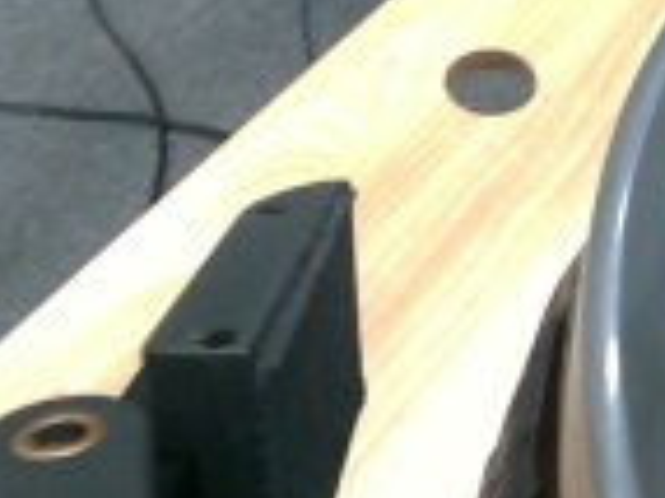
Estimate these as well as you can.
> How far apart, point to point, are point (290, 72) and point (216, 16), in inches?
6.5
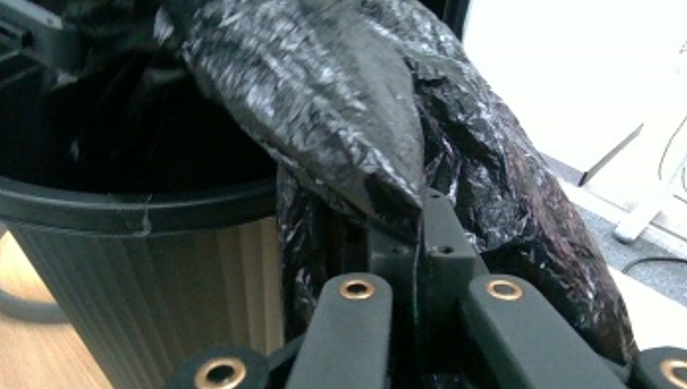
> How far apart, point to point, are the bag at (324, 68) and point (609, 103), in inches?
83.7
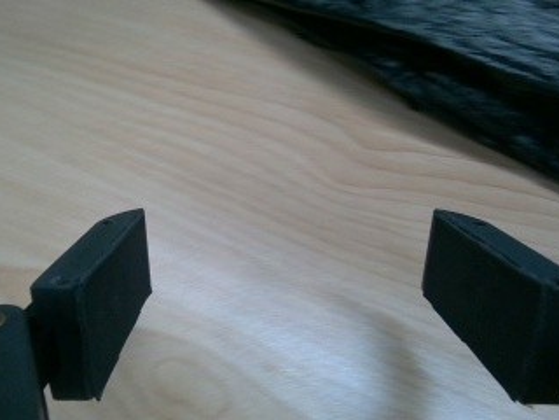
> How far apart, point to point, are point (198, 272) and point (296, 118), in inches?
3.7
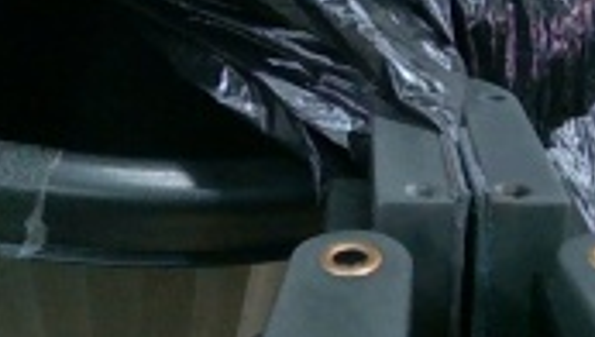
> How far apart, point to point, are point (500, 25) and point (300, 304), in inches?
2.5
